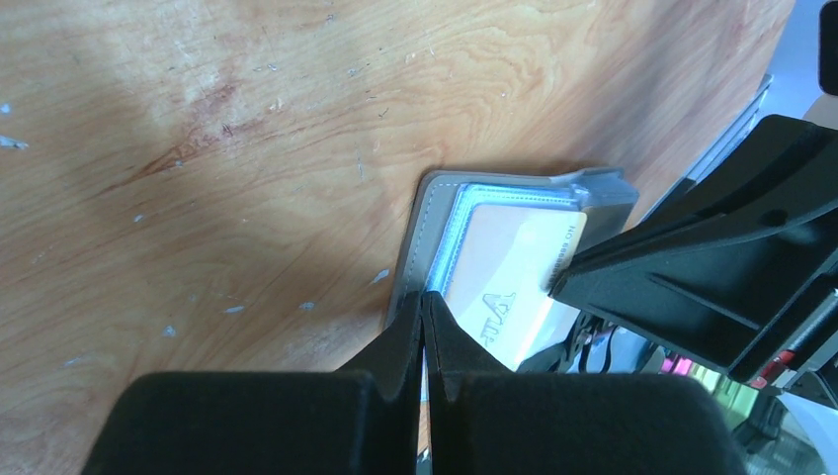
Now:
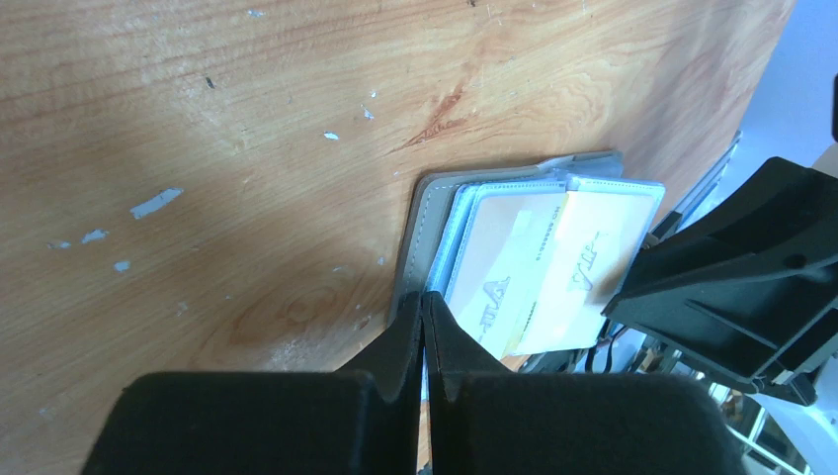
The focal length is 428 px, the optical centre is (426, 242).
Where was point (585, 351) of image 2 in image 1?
[578, 351]
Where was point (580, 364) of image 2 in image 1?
[574, 364]
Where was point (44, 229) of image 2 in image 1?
out of view
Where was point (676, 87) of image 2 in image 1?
[663, 32]
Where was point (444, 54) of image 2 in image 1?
[163, 25]
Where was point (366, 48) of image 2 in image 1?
out of view
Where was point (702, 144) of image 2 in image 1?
[715, 98]
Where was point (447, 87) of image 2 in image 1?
[196, 77]
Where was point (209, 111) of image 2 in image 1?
out of view
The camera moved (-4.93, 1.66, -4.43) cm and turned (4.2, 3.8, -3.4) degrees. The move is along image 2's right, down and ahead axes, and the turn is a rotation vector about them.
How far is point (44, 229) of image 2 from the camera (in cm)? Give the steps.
Match in image 1: out of view, so can't triangulate
Depth by eye ≈ 6.7 cm
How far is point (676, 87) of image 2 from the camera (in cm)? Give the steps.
Match in image 1: (663, 32)
Lens distortion: small
Without the rotation = (663, 32) rotated by (-4.2, -3.8, 3.4) degrees = (631, 88)
Shift in x = 631 - 676 = -45 px
Pixels from centre = 631 - 426 = 205 px
Depth = (focal length × move right - pixels from centre × move ahead) / shift = (428 × (-4.93) - 205 × (-4.43)) / (-45) = (-2110.04 - (-908.15)) / (-45) = -1201.89 / (-45) = 26.7 cm
